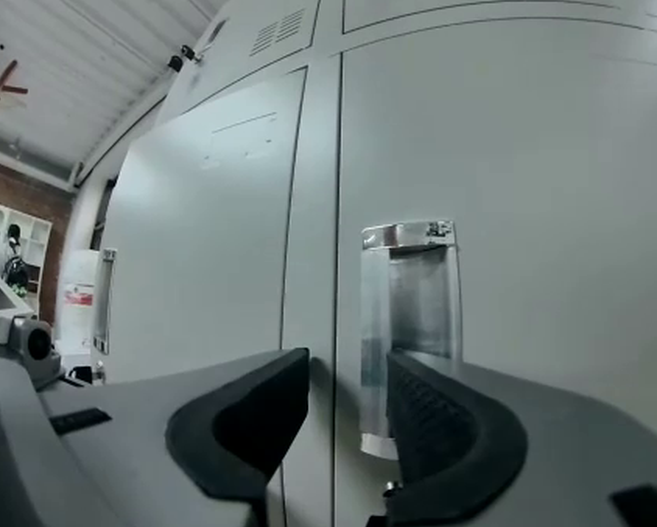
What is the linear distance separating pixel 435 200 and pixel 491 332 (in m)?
0.062

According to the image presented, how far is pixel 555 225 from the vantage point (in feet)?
0.241

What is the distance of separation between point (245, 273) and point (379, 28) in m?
0.209

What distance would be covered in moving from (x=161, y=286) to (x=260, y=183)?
0.392 feet

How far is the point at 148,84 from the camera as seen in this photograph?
1.503 metres

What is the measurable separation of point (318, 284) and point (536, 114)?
0.470 feet

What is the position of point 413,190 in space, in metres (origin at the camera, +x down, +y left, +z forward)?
(-0.034, -0.040, 0.103)

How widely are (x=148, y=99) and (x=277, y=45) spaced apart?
2338 mm

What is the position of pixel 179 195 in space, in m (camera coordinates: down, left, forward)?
(-0.057, 0.132, 0.184)

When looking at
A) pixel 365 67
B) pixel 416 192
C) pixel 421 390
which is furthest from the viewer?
pixel 365 67

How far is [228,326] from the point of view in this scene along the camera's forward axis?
0.139 m

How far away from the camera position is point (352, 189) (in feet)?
0.386

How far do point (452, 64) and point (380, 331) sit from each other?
0.157 meters

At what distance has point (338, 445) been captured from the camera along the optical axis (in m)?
0.101

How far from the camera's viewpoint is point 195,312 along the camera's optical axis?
152 millimetres

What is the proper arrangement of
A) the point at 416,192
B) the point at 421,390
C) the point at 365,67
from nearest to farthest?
the point at 421,390
the point at 416,192
the point at 365,67

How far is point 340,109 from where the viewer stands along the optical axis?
0.130 meters

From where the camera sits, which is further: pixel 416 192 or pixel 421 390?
pixel 416 192

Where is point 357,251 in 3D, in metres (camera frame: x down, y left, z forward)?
(-0.006, -0.014, 0.112)

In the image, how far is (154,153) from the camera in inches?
9.01

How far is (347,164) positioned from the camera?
0.121m

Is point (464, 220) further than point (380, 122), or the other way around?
point (380, 122)

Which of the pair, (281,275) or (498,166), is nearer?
(498,166)
